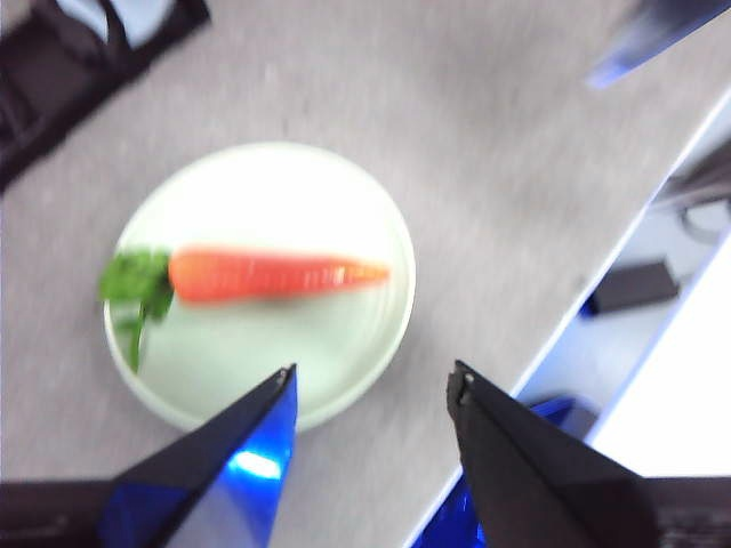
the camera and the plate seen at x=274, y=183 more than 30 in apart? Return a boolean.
false

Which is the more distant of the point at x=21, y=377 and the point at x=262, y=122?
From the camera's viewpoint, the farther of the point at x=21, y=377 and the point at x=262, y=122 is the point at x=262, y=122.

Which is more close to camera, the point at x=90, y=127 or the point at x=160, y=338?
In this photo, of the point at x=90, y=127 and the point at x=160, y=338, the one closer to the camera is the point at x=160, y=338.

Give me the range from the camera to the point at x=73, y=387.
The point at x=73, y=387 has a depth from the camera of 13.7 in.

